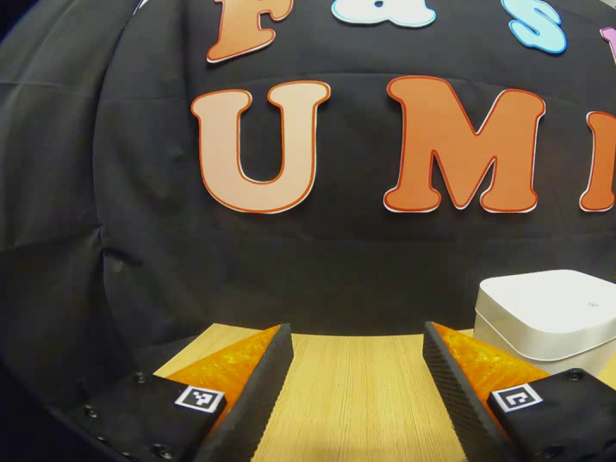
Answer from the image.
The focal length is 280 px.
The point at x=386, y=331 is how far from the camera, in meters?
0.587
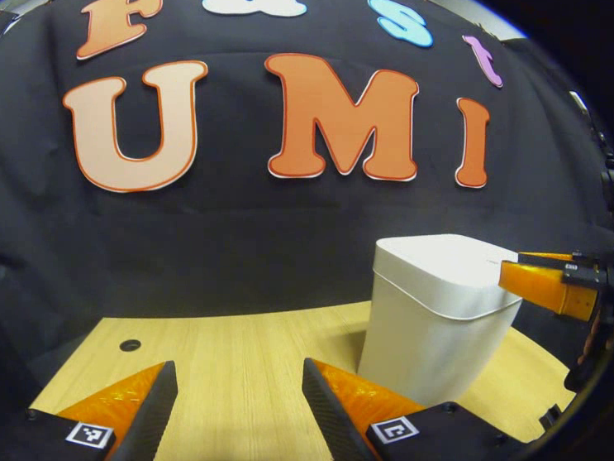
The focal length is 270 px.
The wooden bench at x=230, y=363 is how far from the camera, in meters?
0.407
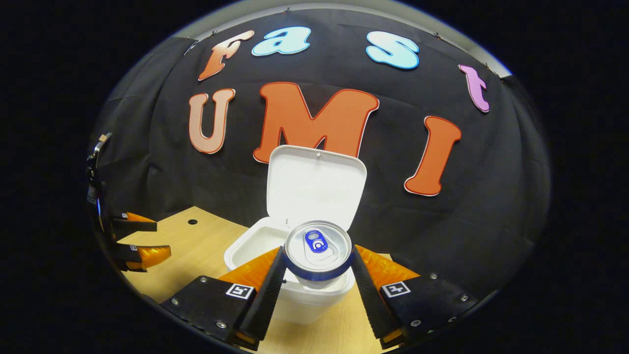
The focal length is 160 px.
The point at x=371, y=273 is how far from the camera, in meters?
0.090
